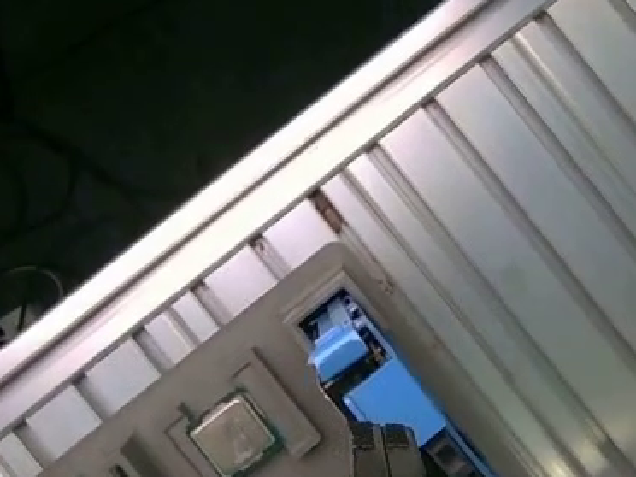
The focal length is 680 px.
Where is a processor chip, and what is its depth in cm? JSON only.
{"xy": [233, 436], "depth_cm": 33.9}
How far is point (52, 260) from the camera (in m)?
1.178
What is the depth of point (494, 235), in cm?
36.9
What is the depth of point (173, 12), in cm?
119.7
